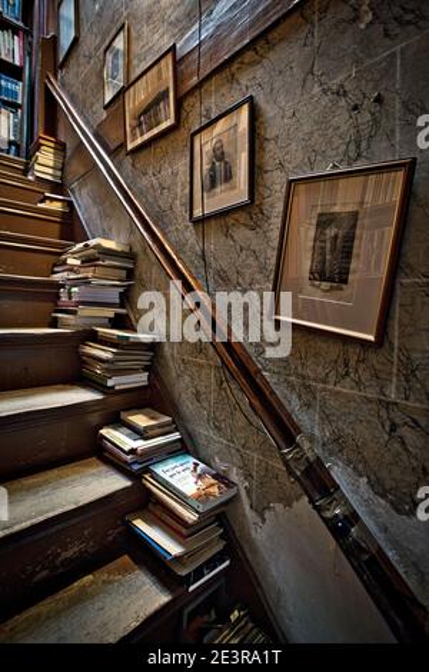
Operator: Tell me which of the spot at pixel (x=218, y=459) and the pile of books on step near (x=185, y=518) is more distant from the lens.
Robot: The spot at pixel (x=218, y=459).
Operator: Tell me the distance between the camera and the book spine near (x=179, y=492).
Robot: 41.8 inches.
Operator: distance from camera to the spot at pixel (x=275, y=303)?
Robot: 39.5 inches.
Operator: In three-dimensional space, how far apart are the book spine near (x=179, y=492) and the pile of books on step near (x=185, y=518)?
Robot: 2.7 inches.
Operator: Give me the range from the camera to the spot at pixel (x=353, y=116).
Robot: 33.3 inches.
